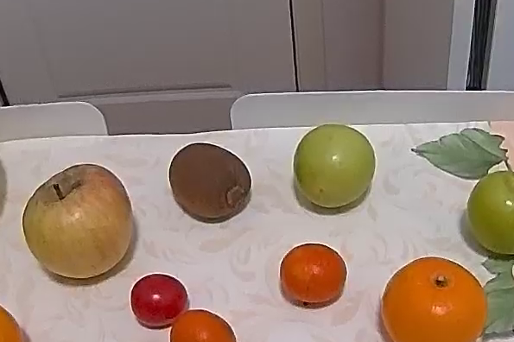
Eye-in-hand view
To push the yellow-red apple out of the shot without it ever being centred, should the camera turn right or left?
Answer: right
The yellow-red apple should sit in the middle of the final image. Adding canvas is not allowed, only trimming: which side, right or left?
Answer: right
